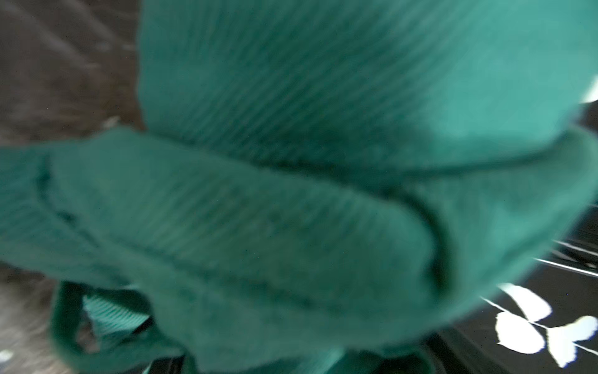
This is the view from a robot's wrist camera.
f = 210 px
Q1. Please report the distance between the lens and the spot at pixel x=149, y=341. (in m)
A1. 0.067

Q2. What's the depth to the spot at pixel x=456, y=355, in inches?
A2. 2.4

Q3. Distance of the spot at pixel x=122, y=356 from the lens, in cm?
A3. 6.2

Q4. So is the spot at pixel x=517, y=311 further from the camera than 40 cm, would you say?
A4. yes

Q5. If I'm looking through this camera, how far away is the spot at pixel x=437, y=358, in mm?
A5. 67

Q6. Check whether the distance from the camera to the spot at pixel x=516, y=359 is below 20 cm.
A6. no

